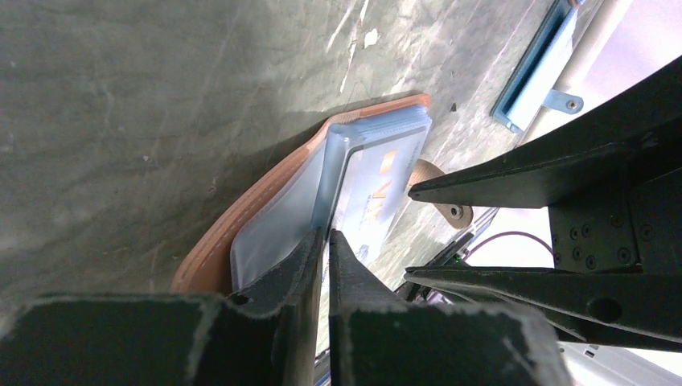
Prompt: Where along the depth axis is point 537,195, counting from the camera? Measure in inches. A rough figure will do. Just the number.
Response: 6

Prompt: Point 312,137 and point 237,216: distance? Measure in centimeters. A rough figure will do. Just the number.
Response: 4

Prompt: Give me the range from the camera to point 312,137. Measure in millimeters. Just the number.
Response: 127

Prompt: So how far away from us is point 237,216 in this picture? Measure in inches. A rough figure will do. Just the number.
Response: 4

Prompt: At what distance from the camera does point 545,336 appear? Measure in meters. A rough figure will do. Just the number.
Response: 0.03

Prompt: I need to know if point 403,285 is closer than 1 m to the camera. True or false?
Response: True

